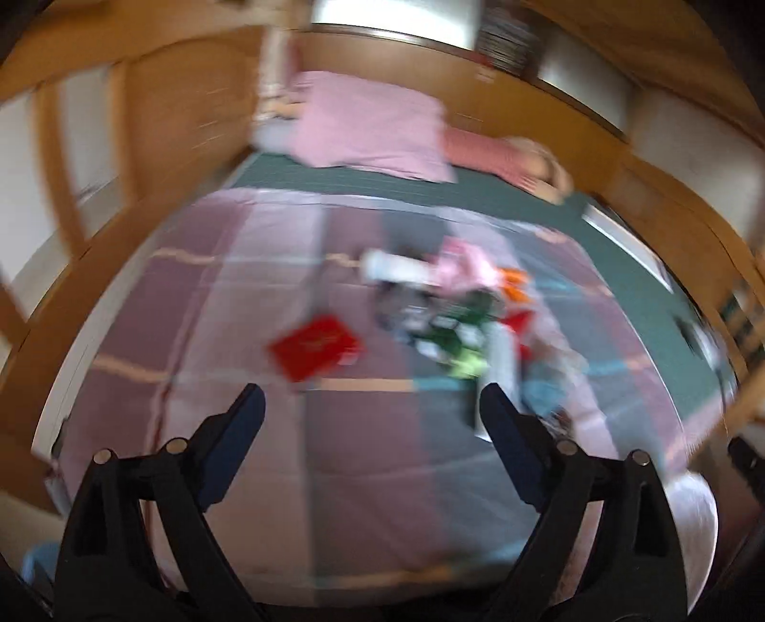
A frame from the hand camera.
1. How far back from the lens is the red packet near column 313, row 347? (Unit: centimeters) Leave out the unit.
29.0
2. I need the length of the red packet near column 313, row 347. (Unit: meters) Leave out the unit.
0.084
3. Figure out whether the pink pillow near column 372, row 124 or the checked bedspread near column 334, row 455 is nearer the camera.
checked bedspread
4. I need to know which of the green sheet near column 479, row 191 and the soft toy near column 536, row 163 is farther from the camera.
soft toy
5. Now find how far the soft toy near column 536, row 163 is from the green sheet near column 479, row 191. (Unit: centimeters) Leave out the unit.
43.2
